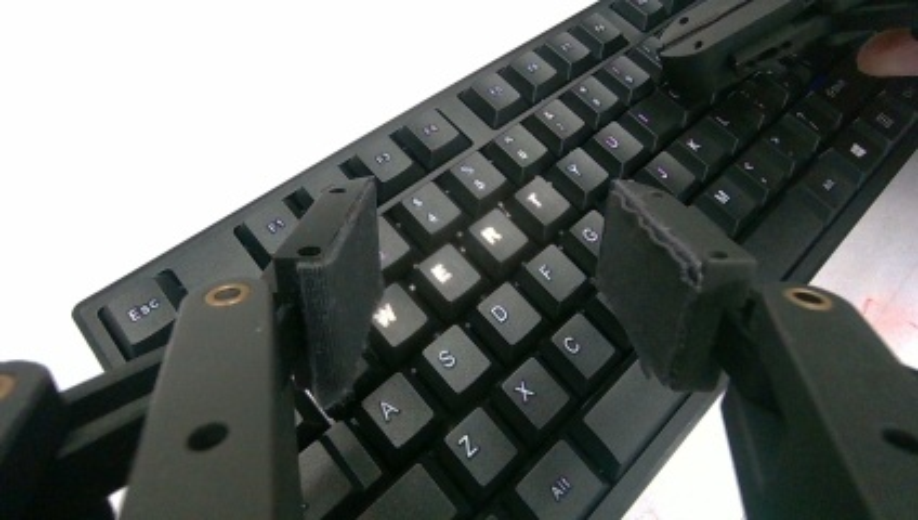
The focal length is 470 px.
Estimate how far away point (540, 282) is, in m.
0.131
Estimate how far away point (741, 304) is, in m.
0.075
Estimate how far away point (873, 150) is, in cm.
17.1
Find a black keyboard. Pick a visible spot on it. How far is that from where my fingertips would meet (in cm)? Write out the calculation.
Where the fingertips would meet: pixel (479, 239), depth ≈ 10.8 cm
Black keyboard: pixel (512, 423), depth ≈ 11.6 cm
Forward = object depth − fingertip depth = 11.6 − 10.8 = 0.8 cm
Right of the fingertips ≈ 0.8 cm
Down from the fingertips ≈ 4.5 cm
Total distance = √(forward² + right² + down²) = √(0.8² + 0.8² + 4.5²) = 4.6 cm
